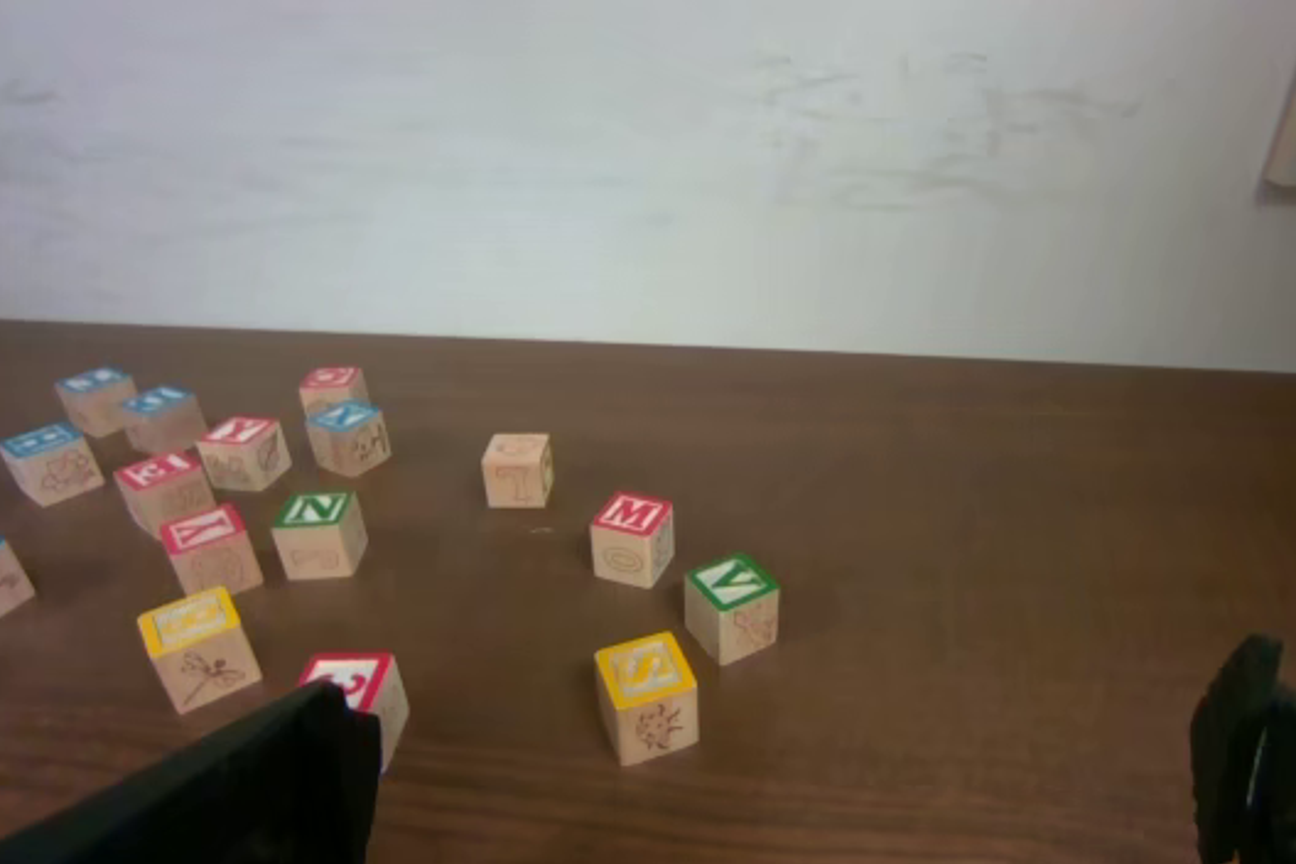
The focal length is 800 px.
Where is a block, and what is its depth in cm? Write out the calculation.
Pixel: (192, 629)
Edge pixels: (179, 601), (218, 697)
Size in pixels = √((218 - 179)² + (697 - 601)²) = 104 px
Physical size ≈ 4.1 cm
Distance from the camera = focal length · physical size / size in pixels = 800 · 4.1 / 104 = 31.5 cm
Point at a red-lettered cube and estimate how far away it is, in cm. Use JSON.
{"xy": [165, 487], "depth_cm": 39.3}
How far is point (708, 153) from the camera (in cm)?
55.6
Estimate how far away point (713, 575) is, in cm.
33.8
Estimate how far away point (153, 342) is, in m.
0.615
